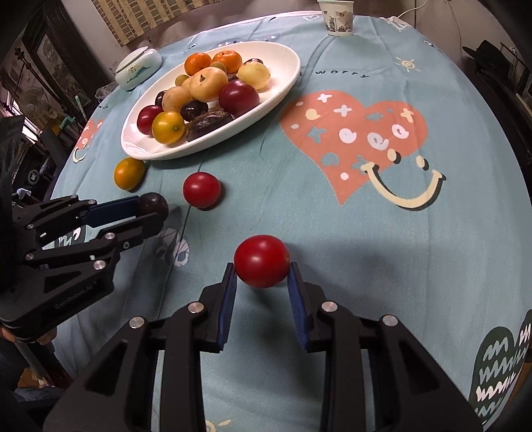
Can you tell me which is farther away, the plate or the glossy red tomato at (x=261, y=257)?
the plate
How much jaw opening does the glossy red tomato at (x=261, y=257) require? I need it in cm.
3.2 cm
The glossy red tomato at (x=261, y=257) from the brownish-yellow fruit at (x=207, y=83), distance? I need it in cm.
18.0 cm
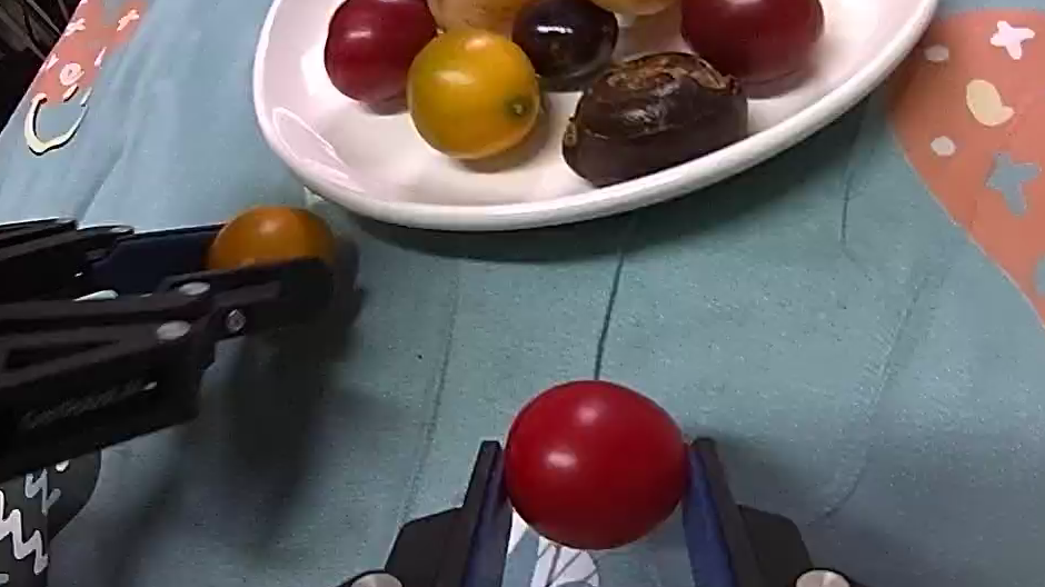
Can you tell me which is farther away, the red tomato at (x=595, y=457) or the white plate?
the white plate
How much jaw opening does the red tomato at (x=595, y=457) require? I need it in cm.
3.0 cm
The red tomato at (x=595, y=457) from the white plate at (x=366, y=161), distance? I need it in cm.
14.8 cm
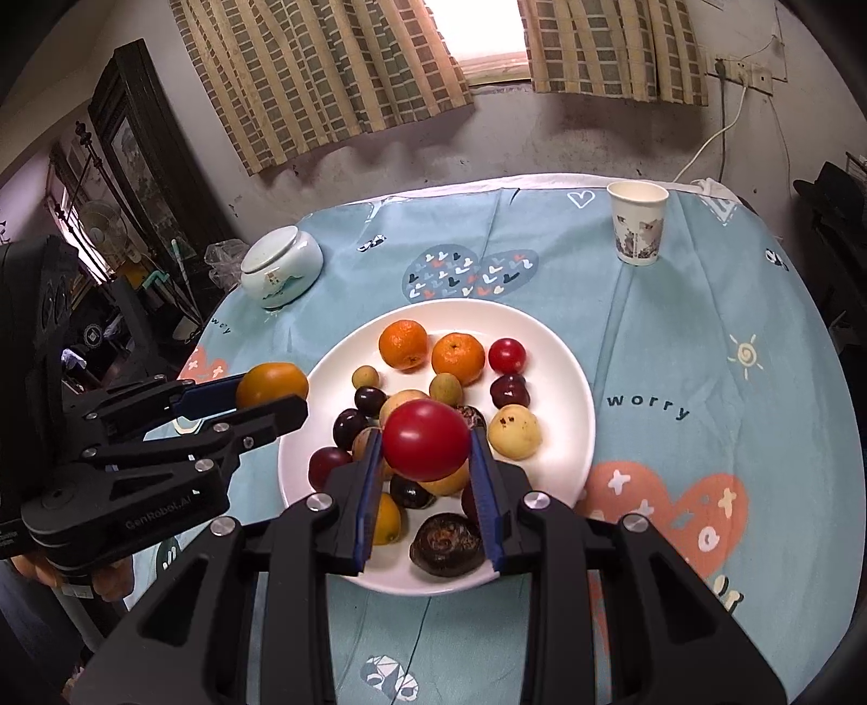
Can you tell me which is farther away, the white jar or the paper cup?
the white jar
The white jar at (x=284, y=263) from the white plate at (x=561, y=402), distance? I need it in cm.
39.9 cm
